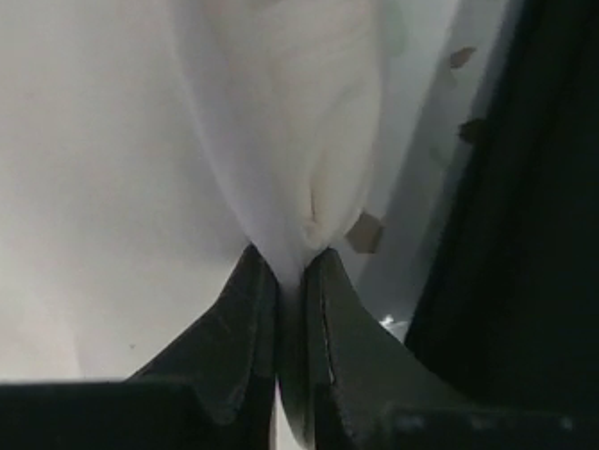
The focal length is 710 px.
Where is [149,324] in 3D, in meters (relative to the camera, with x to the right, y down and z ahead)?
(-0.048, 0.031, 0.225)

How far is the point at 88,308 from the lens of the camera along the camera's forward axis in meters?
0.22

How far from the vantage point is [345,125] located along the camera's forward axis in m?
0.20

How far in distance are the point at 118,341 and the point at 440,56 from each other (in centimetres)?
13.5

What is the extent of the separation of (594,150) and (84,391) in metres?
0.18

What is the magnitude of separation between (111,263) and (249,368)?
0.14 m

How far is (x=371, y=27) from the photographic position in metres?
0.20

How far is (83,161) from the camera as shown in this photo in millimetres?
204

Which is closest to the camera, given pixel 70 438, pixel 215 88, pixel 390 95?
pixel 70 438

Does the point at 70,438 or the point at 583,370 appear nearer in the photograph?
the point at 70,438

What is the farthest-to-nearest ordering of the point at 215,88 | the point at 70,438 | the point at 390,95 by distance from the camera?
the point at 390,95
the point at 215,88
the point at 70,438

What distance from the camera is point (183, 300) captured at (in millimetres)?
223

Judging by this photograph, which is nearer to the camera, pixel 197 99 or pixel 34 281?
pixel 197 99

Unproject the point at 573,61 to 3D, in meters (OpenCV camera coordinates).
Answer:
(0.071, -0.042, 0.179)

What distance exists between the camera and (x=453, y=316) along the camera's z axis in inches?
8.07

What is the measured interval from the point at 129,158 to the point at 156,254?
0.104ft

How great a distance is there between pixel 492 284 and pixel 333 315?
0.355ft

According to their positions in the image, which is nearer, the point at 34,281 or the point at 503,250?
the point at 503,250

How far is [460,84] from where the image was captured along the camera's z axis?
0.21m

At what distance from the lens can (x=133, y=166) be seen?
205mm

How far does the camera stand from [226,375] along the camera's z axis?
82 mm

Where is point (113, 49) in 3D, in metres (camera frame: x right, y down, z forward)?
(-0.052, -0.049, 0.193)

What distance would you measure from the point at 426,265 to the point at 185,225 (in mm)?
86
